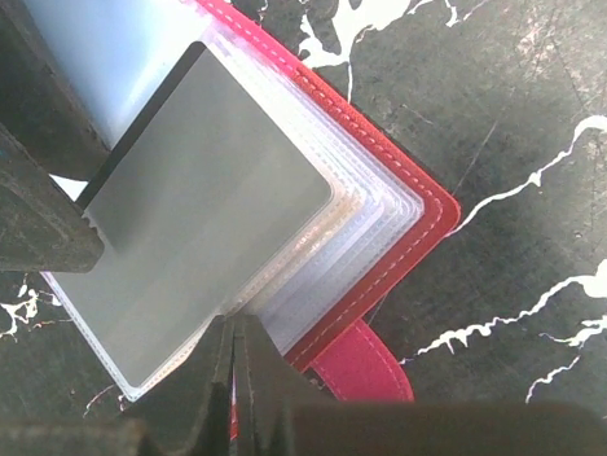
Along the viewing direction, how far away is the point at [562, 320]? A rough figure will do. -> 14 centimetres
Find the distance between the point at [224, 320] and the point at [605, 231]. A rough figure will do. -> 9 centimetres
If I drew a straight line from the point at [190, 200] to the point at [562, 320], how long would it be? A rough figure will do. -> 10 centimetres
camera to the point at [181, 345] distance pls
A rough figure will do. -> 15 centimetres
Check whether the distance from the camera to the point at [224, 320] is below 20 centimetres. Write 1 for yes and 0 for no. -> 1
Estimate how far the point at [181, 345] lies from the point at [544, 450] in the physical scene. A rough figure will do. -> 13 centimetres
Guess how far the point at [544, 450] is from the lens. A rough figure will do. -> 3 centimetres
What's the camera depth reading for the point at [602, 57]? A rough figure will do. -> 13 centimetres
